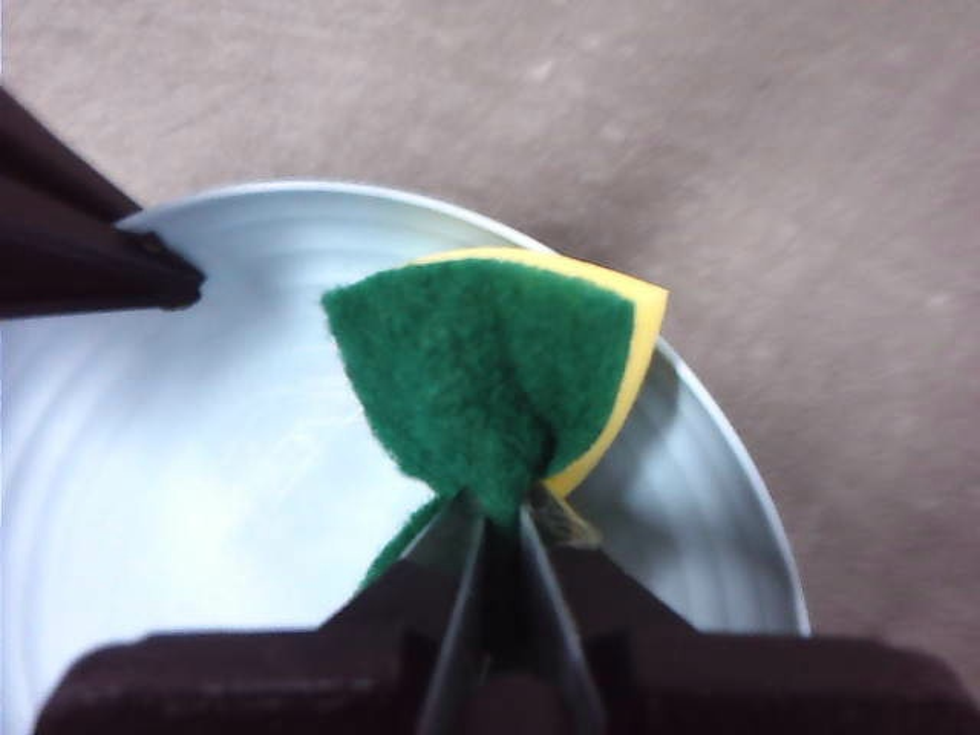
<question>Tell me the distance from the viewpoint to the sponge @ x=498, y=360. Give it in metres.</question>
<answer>0.139 metres</answer>
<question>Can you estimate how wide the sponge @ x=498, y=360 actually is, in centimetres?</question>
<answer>6.8 centimetres</answer>
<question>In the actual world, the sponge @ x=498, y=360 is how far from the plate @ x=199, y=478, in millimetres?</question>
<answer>127 millimetres</answer>
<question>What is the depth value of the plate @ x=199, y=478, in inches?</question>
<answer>8.5 inches</answer>
